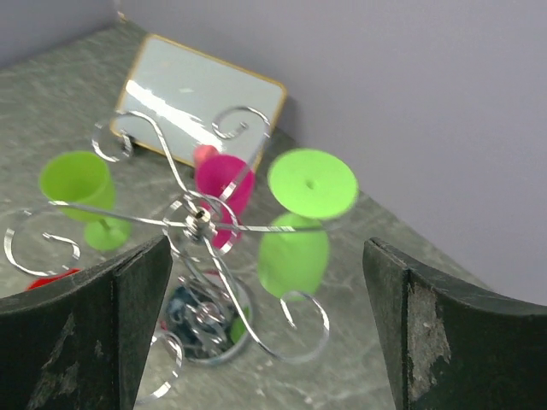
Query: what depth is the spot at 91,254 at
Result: Looks like 21.9 inches.
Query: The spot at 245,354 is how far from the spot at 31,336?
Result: 19.6 inches or so.
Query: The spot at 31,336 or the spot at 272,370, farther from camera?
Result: The spot at 272,370 sits farther back.
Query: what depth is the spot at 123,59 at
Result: It's roughly 31.8 inches from the lens.
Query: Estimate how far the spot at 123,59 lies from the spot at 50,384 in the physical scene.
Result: I'd say 35.3 inches.
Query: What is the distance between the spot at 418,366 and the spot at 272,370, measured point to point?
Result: Roughly 18.8 inches in a straight line.
